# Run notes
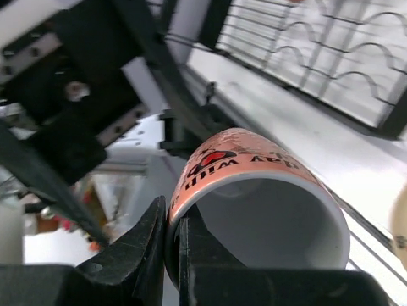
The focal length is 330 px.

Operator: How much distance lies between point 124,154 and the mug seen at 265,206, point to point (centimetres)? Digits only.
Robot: 75.9
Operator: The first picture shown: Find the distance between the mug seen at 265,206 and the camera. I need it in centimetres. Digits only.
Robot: 18.5
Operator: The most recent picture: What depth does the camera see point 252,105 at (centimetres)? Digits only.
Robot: 60.4
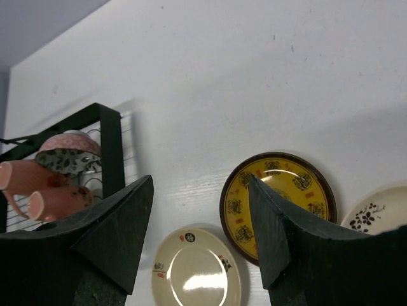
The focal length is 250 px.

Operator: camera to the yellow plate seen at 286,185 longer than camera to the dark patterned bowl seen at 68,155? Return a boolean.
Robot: false
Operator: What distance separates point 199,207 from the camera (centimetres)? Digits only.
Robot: 39.0
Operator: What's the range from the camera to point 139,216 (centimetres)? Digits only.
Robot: 11.9
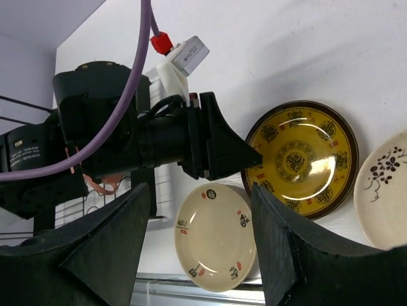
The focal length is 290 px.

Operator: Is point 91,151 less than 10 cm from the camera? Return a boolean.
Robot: false
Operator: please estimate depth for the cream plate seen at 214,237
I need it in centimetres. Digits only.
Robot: 42.0
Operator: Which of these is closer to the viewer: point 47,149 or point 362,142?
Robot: point 47,149
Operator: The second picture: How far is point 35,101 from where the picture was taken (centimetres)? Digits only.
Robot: 69.1
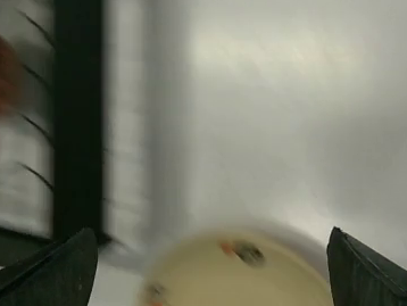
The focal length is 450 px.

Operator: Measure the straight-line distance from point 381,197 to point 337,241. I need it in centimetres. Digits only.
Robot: 12.2
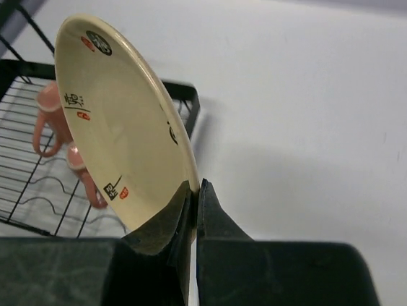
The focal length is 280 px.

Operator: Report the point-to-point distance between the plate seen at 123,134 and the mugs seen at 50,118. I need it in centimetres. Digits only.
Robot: 26.4
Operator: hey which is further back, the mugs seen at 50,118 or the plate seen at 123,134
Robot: mugs
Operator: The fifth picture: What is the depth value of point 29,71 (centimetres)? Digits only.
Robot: 56.9
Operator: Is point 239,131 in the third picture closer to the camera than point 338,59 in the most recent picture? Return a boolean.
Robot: true
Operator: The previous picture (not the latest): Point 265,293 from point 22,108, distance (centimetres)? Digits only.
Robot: 22.5
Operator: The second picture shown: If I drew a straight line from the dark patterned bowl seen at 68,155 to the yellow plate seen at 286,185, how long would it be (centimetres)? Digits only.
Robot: 41.2
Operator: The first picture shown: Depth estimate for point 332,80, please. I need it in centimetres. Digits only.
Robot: 47.4
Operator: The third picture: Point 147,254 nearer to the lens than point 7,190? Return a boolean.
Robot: false
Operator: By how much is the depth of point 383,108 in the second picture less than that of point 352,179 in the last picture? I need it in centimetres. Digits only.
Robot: 13.4
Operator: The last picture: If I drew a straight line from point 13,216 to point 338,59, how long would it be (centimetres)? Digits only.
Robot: 64.6
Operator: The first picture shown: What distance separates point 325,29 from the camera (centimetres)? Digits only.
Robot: 48.9
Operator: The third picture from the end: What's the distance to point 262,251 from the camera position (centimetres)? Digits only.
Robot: 11.1
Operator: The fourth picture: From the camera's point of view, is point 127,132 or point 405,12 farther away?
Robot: point 127,132
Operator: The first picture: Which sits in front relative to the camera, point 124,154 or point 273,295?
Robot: point 273,295
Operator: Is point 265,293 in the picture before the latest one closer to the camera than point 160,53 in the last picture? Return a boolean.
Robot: true
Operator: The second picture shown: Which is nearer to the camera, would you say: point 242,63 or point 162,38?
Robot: point 242,63
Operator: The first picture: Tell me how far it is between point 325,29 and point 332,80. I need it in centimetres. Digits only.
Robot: 7.8
